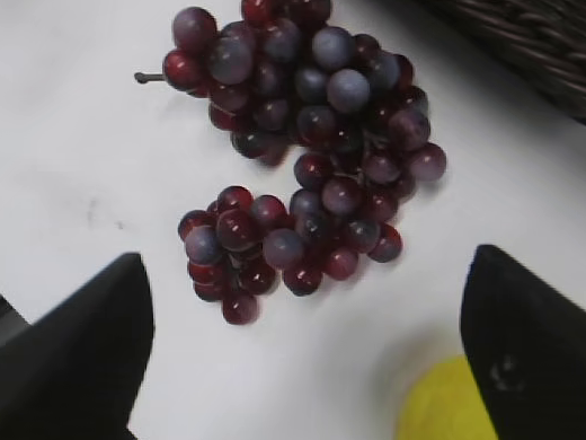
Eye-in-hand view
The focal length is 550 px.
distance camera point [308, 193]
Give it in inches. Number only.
10.1
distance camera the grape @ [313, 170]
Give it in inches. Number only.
10.0
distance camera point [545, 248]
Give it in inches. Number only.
10.5
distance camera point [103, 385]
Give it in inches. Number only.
3.9
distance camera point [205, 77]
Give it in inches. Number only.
9.2
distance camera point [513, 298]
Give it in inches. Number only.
3.8
